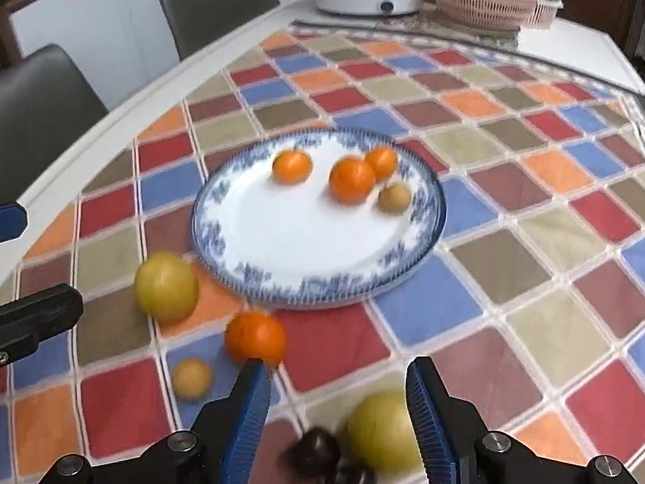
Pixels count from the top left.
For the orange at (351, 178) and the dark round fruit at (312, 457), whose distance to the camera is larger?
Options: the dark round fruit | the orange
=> the orange
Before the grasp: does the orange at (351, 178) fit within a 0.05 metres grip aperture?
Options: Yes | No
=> Yes
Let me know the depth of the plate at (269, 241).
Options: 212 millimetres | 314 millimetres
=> 314 millimetres
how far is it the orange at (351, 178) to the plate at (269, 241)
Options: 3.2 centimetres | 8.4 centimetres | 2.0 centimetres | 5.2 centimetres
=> 8.4 centimetres
